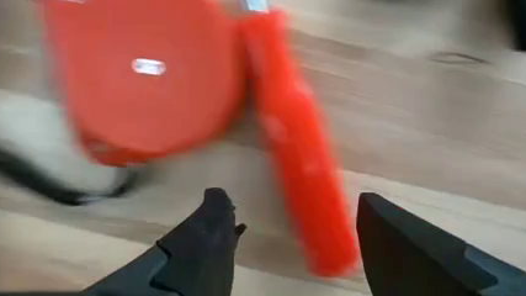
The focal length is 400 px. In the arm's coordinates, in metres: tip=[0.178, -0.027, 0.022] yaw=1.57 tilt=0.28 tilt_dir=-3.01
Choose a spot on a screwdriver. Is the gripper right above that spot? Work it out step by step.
Screwdriver: pixel (287, 111)
Where the gripper would land: (299, 197)
Offset right in the picture ≈ -0.004 m
Offset up in the picture ≈ 0.027 m
Picture right, in the arm's axes = (cos(yaw), sin(yaw)) = (cos(1.57), sin(1.57)) = (0.001, 1.000)
Picture up, in the arm's axes = (-sin(yaw), cos(yaw)) = (-1.000, 0.001)
Move = offset right * picture right + offset up * picture up = -0.004 * (0.001, 1.000) + 0.027 * (-1.000, 0.001) = (-0.027, -0.004) m
Target = tip + move = (0.178, -0.027) + (-0.027, -0.004) = (0.151, -0.031) m
Distance to move = sqrt((-0.027)^2 + (-0.004)^2) = 0.027 m
Lined up (within 0.02 m)? 0.027 >= 0.02, so no
